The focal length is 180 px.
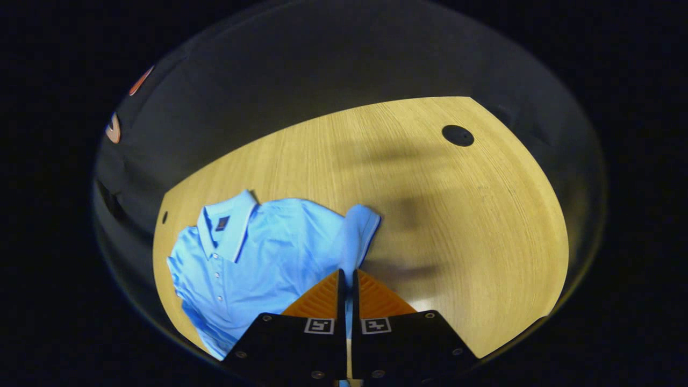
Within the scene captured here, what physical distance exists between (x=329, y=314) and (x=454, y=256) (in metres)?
0.13

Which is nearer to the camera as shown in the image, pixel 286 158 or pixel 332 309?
pixel 332 309

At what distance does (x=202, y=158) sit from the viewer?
0.33 m

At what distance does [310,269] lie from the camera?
171 mm

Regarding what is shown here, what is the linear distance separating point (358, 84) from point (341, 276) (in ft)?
1.01

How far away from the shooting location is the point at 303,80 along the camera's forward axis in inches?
8.19

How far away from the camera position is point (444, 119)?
0.23 meters

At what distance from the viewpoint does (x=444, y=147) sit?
0.20 metres

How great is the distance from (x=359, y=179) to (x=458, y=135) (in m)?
0.17

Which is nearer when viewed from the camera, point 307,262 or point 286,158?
point 307,262

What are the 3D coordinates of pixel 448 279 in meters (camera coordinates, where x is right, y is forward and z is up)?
(0.101, 0.128, -0.091)

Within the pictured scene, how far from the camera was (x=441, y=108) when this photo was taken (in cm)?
24.0

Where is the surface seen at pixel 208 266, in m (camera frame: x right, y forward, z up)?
(-0.225, 0.195, -0.128)

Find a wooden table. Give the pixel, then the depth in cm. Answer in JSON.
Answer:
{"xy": [484, 226], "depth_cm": 14.1}

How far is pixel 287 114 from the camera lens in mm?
280

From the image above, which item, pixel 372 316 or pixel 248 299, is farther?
pixel 248 299

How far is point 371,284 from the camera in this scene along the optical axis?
112 millimetres

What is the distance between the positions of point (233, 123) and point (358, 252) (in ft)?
1.13
